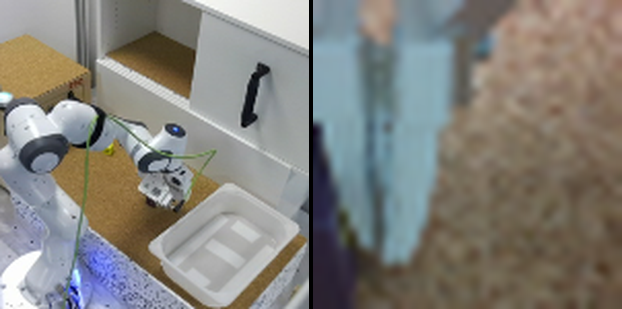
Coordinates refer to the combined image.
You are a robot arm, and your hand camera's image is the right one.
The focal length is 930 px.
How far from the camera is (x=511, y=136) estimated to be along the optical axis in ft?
0.659

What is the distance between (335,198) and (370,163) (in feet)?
0.052

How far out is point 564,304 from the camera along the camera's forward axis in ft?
0.587

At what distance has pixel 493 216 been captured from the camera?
190 millimetres

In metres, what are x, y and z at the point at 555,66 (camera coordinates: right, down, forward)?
(0.020, -0.020, 0.211)

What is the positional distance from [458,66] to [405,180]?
0.036m

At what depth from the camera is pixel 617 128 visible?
20.1cm

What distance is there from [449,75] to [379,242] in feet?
0.203

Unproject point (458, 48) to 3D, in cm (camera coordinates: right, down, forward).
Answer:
(-0.2, -2.3, 20.4)

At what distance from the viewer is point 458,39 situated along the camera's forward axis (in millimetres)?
202

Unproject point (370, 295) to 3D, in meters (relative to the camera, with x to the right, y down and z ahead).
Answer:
(-0.019, 0.028, 0.181)

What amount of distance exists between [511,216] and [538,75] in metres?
0.037

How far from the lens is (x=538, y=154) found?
0.198 m

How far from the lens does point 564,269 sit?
0.183 metres

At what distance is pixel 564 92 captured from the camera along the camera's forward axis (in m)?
0.207

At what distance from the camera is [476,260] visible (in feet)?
0.606
